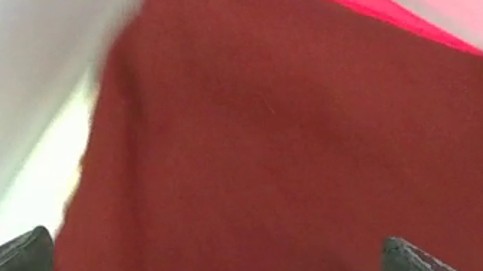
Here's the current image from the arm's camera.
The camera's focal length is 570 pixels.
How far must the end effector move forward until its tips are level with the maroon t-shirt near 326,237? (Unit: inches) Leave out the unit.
3
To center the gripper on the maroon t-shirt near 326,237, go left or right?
right
